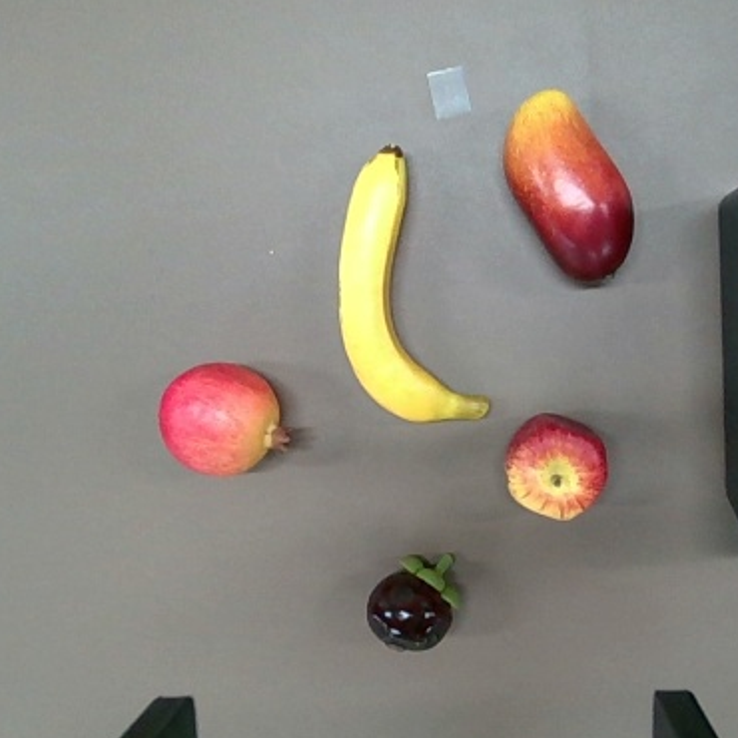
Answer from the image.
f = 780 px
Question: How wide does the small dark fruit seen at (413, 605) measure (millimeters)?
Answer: approx. 64 millimeters

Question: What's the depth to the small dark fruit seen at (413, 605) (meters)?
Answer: approx. 0.536 meters

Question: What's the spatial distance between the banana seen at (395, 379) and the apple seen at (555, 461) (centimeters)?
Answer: approx. 11.9 centimeters

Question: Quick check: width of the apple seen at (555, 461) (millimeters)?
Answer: approx. 66 millimeters

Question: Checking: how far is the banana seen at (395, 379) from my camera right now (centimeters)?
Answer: approx. 51.9 centimeters

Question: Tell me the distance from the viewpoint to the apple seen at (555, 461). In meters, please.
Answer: approx. 0.500 meters

